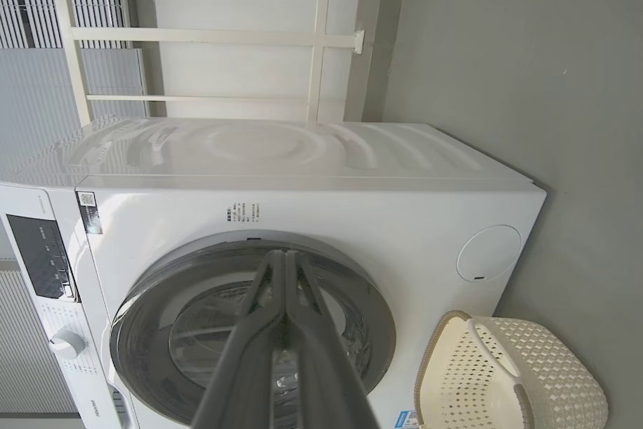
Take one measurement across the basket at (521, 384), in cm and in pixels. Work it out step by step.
True size ≈ 28.5 cm
Edges: (415, 384), (599, 384)
Apparent size = 599 − 415 = 184 px
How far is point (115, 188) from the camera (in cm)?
44.7
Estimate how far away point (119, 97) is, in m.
1.094
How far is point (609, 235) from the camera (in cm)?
40.6
